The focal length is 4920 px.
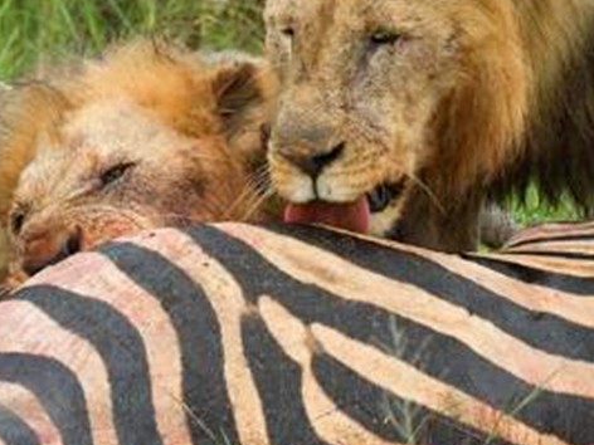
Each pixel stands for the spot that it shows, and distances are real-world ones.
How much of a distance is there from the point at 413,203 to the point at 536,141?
0.40 metres

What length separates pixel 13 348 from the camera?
6040 millimetres

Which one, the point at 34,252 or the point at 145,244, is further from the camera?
the point at 34,252

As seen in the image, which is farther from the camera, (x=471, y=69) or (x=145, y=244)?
(x=471, y=69)

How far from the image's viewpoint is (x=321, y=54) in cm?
740

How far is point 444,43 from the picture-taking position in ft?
24.7

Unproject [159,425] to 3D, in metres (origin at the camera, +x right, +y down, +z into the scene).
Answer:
(-0.17, 0.24, 5.90)

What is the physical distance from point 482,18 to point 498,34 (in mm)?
53

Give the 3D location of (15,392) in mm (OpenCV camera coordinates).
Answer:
(-337, 205, 5906)

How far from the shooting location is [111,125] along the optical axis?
8270 mm

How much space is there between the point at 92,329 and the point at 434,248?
6.48 feet

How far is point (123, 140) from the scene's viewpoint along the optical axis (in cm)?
818

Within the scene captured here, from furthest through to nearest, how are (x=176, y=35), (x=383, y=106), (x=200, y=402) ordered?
1. (x=176, y=35)
2. (x=383, y=106)
3. (x=200, y=402)

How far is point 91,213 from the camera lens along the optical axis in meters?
7.91

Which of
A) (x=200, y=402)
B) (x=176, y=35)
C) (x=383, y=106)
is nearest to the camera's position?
(x=200, y=402)

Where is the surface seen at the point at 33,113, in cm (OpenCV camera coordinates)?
(-46, -19, 858)

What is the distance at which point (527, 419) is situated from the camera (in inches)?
240

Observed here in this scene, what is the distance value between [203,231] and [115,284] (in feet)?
0.75

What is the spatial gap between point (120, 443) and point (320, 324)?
1.41ft

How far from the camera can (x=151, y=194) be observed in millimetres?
8004

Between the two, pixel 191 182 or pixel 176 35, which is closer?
pixel 191 182

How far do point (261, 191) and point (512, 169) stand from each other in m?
0.65

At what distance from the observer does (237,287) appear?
6.24m
